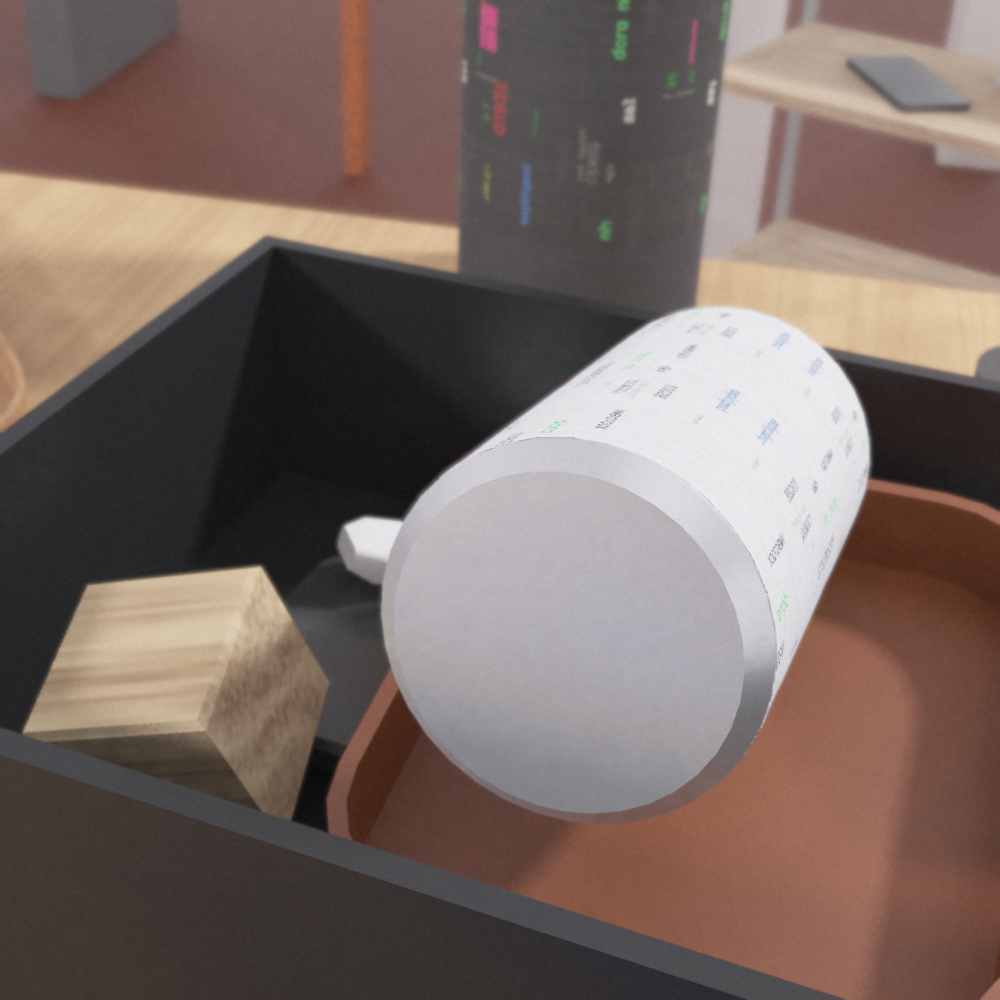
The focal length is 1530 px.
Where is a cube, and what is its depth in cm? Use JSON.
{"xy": [188, 686], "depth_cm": 28.8}
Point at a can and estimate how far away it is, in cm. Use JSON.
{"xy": [629, 568], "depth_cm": 23.4}
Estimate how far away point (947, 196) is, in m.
3.045
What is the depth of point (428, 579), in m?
0.246
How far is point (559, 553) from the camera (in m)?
0.237
